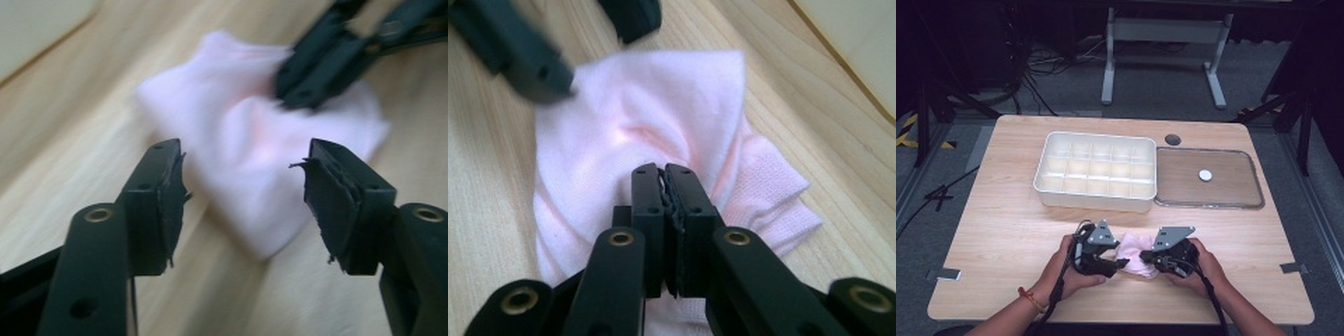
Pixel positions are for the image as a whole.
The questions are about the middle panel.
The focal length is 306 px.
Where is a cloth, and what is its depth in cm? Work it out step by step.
Pixel: (640, 119)
Edges: (537, 175), (773, 144)
Span in the image = √((773 - 537)² + (175 - 144)²) = 238 px
Physical span ≈ 8.2 cm
Depth = focal length × physical span / span in the image = 306 × 8.2 / 238 = 10.5 cm
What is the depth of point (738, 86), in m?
0.098
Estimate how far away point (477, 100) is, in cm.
13.7
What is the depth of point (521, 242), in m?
0.112
